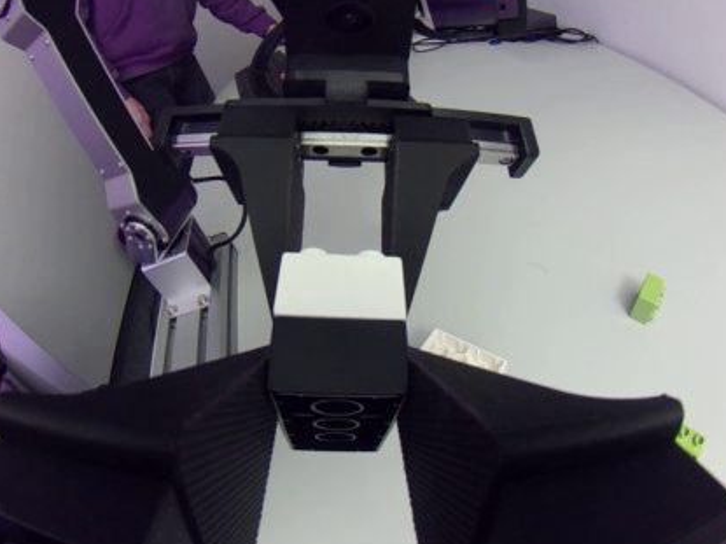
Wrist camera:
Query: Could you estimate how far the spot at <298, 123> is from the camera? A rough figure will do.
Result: 6 inches.
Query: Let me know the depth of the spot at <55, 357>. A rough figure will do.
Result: 42 inches.
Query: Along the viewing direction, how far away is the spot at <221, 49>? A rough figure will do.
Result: 70 inches.
